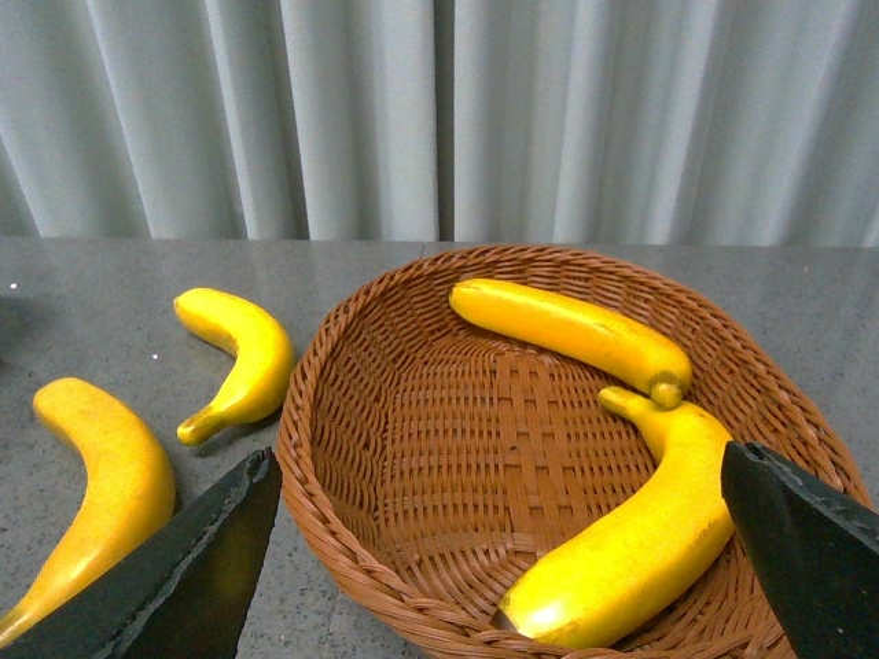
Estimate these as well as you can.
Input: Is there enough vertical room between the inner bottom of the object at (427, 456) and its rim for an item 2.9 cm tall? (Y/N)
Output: Y.
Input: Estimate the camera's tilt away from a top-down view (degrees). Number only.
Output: 60
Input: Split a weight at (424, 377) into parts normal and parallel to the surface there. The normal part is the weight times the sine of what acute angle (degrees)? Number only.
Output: 86
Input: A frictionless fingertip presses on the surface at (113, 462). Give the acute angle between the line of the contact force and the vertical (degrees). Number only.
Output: 3
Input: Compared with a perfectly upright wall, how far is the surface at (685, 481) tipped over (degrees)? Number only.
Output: 83
